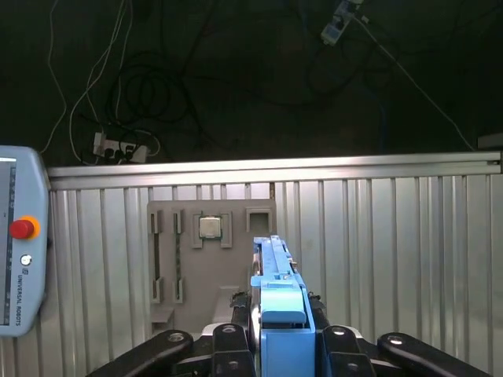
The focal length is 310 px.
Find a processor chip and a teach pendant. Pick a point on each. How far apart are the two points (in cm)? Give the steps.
Processor chip: at (208, 228), depth ≈ 48.7 cm
Teach pendant: at (16, 251), depth ≈ 46.9 cm
Difference in the image plane ≈ 29.5 cm
Depth difference = 48.7 - 46.9 = 1.8 cm
Total distance = sqrt(difference in the image plane^2 + depth difference^2) = sqrt(29.5^2 + 1.8^2) = 29.6 cm
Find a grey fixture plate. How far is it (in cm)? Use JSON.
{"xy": [236, 266], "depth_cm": 50.1}
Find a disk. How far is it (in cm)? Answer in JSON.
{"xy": [277, 295], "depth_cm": 12.4}
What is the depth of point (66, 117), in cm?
134.7
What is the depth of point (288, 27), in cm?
129.6
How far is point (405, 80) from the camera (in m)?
1.307
